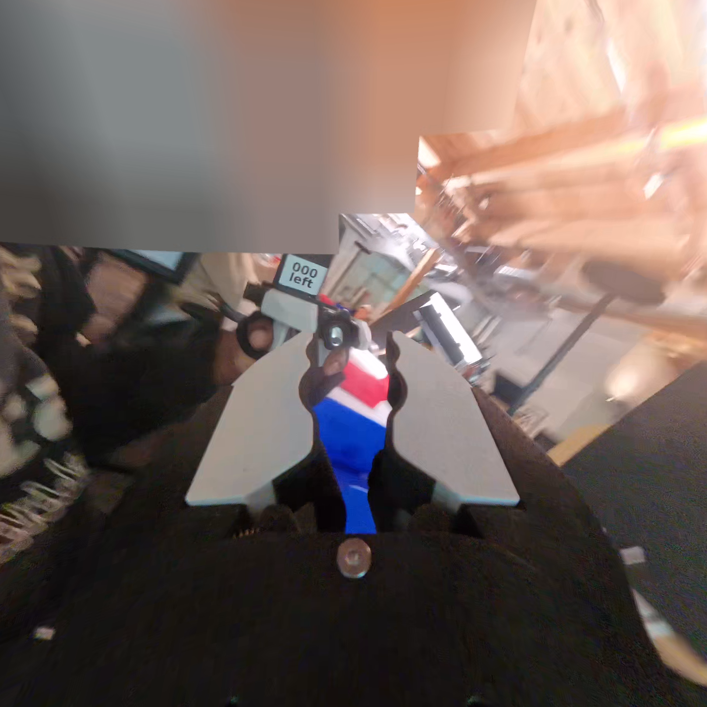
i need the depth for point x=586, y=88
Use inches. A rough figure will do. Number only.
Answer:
95
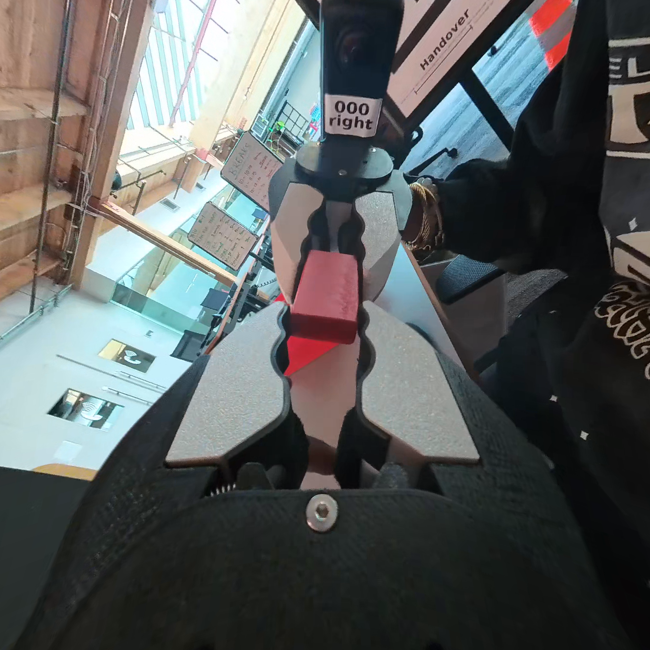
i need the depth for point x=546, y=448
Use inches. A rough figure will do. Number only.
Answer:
10
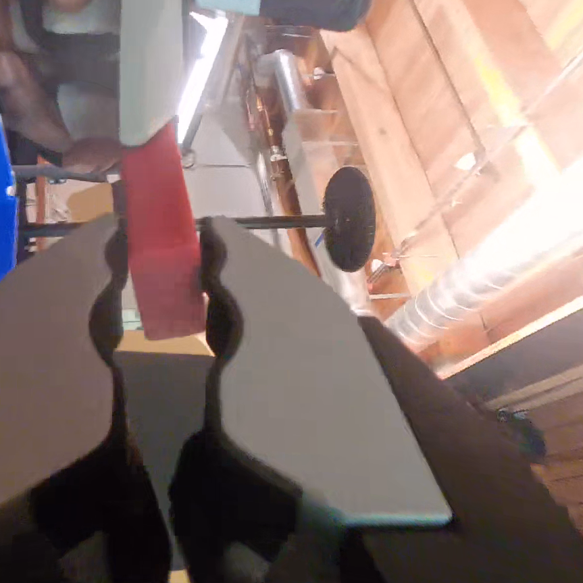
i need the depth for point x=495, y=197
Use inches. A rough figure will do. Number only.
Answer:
150
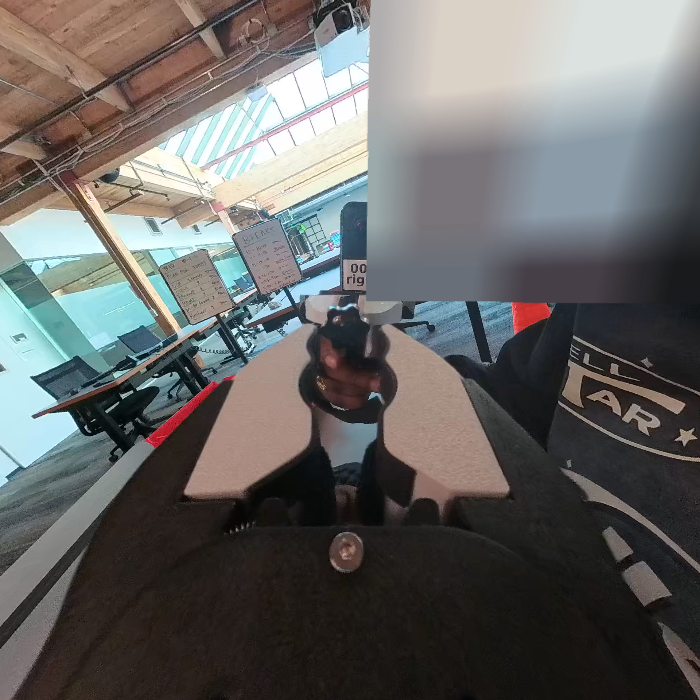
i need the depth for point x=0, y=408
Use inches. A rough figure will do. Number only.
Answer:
149
